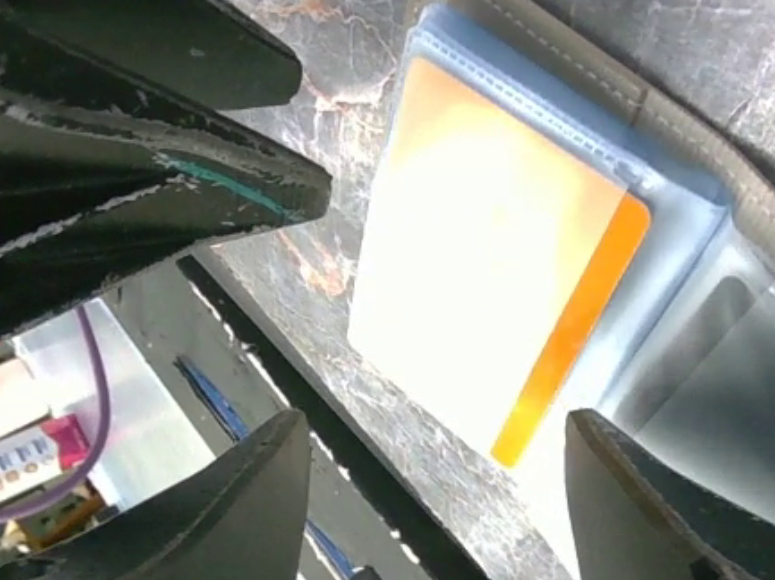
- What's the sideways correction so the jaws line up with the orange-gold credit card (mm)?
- 13mm right
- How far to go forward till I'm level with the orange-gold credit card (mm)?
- 30mm
